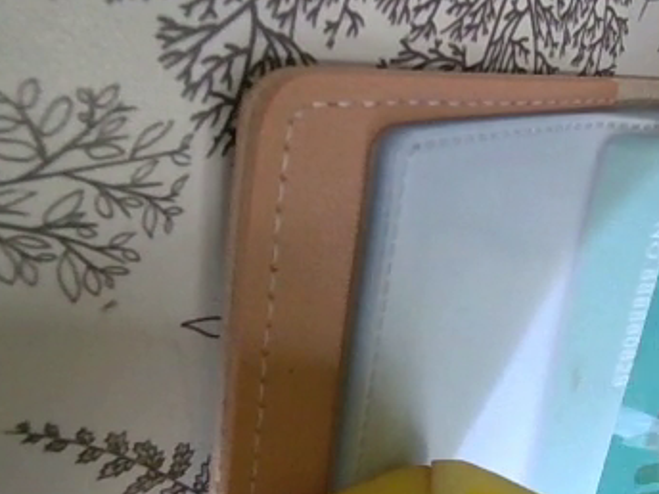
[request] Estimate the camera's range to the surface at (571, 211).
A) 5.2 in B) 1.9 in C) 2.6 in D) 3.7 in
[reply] D)
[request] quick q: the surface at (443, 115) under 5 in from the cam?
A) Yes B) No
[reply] A)
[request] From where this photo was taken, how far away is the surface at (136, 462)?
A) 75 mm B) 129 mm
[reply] A)
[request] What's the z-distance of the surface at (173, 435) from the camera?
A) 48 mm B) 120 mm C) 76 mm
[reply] C)
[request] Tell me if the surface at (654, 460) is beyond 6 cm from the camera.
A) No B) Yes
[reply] B)
